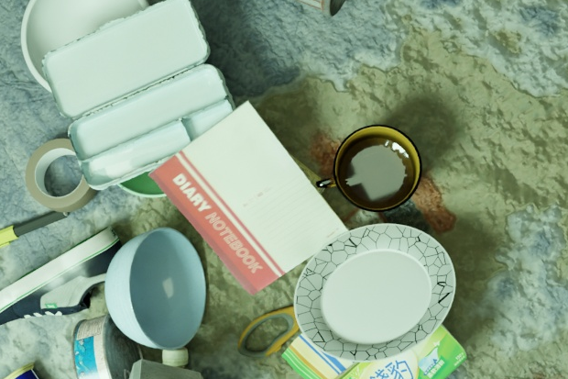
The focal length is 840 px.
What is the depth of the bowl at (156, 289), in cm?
104.4
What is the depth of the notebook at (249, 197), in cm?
102.2
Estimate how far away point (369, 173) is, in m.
0.967
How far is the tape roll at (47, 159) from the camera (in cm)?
110.8
